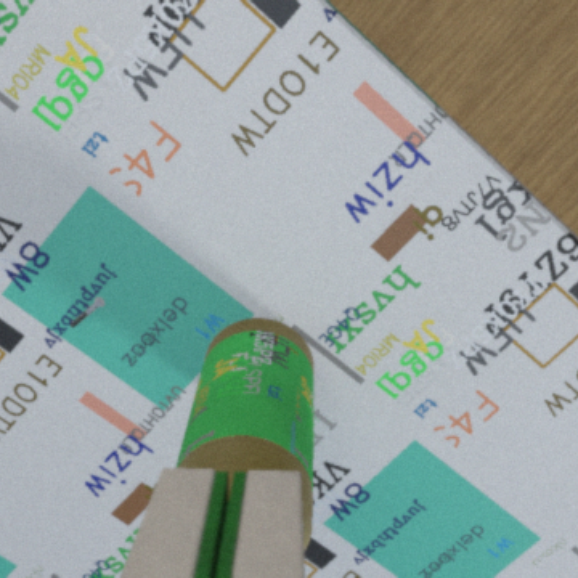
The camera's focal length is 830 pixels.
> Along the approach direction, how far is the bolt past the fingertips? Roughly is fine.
29 centimeters
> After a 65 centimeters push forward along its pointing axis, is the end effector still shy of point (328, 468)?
No
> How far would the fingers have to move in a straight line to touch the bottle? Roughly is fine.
24 centimeters
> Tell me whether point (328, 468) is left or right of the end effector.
Right
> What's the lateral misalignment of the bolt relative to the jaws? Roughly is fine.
Left by 11 centimeters
